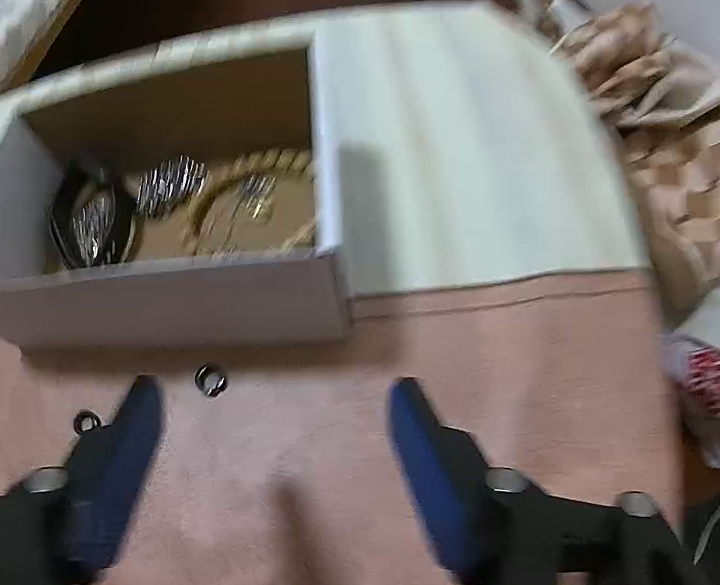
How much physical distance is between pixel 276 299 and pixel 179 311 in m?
0.039

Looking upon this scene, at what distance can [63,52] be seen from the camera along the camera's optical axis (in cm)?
116.3

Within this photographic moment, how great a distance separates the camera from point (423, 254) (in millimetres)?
220

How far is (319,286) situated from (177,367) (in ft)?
0.288

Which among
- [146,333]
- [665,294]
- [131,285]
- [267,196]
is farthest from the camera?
[665,294]

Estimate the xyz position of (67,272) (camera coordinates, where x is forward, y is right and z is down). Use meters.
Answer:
(0.225, -0.158, -0.009)

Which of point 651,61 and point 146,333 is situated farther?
point 651,61

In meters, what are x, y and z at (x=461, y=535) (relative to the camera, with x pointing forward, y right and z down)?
(0.071, 0.018, 0.040)

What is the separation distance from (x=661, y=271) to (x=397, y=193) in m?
0.418

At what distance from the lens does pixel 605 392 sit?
0.184m

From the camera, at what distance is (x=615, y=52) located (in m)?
0.513

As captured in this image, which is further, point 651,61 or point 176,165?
point 651,61

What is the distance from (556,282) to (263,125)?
0.166m

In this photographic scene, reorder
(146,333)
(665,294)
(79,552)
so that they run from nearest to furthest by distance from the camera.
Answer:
(79,552), (146,333), (665,294)

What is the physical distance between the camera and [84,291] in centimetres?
15.0

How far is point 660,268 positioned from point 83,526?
579 mm

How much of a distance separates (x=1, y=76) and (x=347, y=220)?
53.9cm

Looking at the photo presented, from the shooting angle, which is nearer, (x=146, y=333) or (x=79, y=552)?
(x=79, y=552)

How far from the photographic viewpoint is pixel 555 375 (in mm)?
189

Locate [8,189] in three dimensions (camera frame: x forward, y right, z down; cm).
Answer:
(19.7, -18.2, -5.3)

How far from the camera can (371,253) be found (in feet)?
0.727

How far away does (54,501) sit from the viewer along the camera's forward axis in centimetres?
6.3

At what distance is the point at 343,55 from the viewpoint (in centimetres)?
29.4
